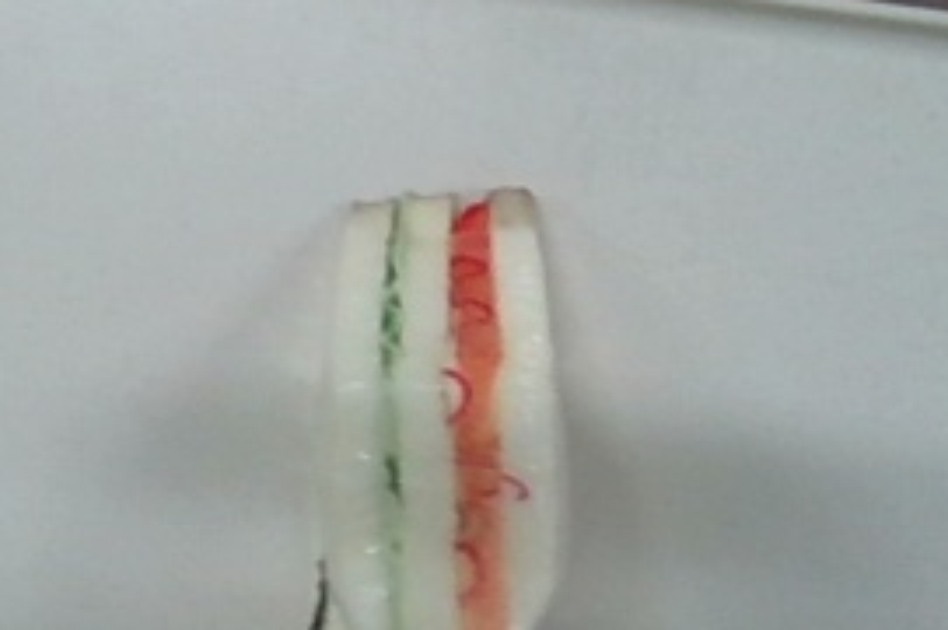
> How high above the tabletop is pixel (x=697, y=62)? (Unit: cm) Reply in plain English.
Its height is 0.0 cm.
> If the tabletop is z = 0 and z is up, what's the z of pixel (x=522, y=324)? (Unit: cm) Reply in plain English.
Its height is 3.2 cm.
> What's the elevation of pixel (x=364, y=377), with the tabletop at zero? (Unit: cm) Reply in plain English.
Its height is 4.0 cm.
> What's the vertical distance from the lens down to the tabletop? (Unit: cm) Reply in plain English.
The camera is at 35.3 cm.
